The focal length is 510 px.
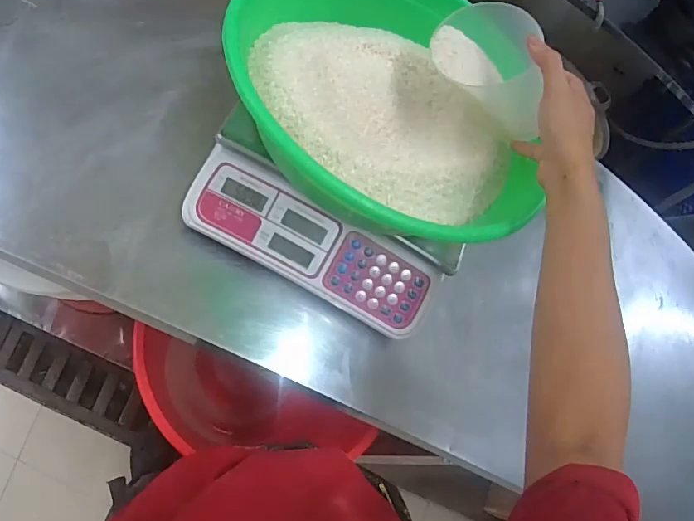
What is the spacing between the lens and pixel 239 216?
0.60 meters

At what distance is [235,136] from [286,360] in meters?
0.28

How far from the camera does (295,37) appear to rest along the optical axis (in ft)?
1.78

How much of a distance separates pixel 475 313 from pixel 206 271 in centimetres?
39.5

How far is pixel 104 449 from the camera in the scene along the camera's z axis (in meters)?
1.18

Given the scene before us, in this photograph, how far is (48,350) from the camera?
1.24 meters

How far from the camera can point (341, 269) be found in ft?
2.05

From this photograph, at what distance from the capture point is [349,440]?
938 mm

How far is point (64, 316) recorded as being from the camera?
3.881 feet

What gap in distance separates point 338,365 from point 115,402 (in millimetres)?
925

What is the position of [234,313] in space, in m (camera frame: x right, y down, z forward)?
(-0.140, 0.066, 0.621)

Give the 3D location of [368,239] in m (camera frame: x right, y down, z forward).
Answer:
(0.027, -0.025, 0.618)

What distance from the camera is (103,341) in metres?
1.23

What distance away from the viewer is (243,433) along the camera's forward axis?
106.7 cm

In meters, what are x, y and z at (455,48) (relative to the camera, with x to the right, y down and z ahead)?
(0.129, -0.223, 0.504)
